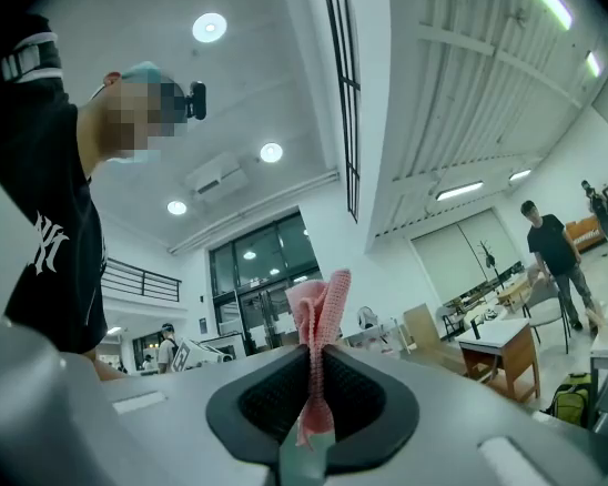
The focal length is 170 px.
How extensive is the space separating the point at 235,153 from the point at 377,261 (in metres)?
4.843

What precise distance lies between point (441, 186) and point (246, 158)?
16.149ft

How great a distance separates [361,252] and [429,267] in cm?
186.1

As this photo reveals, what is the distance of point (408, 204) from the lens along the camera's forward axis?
122.84 inches

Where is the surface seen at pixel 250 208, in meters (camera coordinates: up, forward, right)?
(1.076, 5.022, -1.638)

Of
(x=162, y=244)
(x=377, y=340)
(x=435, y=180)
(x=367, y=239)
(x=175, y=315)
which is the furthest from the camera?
(x=162, y=244)

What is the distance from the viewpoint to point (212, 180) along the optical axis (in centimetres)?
374.2

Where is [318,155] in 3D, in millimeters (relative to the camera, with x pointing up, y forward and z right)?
(2762, 5040, 441)

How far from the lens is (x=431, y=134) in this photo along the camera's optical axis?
1649mm

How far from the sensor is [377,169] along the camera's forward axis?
1.798 meters

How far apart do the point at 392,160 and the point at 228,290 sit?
5.209 m

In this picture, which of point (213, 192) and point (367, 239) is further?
point (213, 192)

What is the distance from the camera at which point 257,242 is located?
17.341ft

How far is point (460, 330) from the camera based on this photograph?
2.496 metres

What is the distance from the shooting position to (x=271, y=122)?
13.134 feet

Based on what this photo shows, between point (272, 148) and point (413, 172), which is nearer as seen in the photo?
point (413, 172)

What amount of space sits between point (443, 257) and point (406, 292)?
1479 millimetres

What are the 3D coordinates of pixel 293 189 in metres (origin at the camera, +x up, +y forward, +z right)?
(1.601, 4.924, -0.321)

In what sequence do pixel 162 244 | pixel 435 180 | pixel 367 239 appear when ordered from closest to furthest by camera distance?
pixel 435 180 < pixel 367 239 < pixel 162 244

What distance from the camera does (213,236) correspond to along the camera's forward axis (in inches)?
209.42

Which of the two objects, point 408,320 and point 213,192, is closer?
point 408,320

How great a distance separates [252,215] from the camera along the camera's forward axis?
206.00 inches

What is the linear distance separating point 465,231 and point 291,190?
17.483ft
